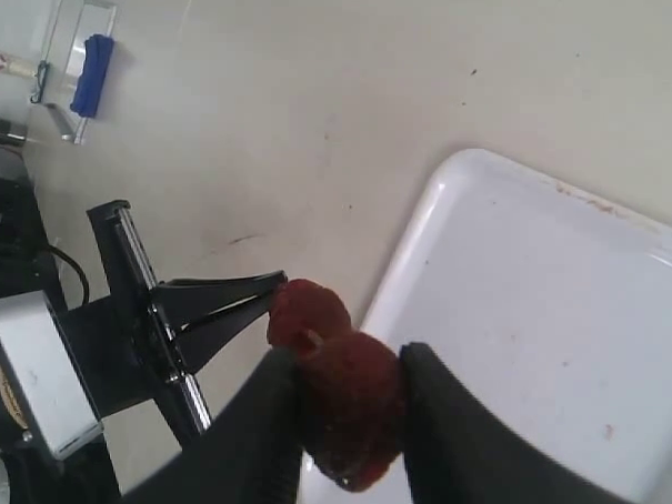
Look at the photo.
Input: Distance of the point at x=179, y=484 from the lens, in centimetres? Tell me briefly.
Output: Roughly 7.1cm.
Input: Find the depth of the point at x=128, y=435. [centimetres] Answer in a sentence.
Output: The camera is 65.4cm from the point at x=128, y=435.
Input: From the camera's point of view, is the point at x=632, y=400 more than 33cm away?
Output: No.
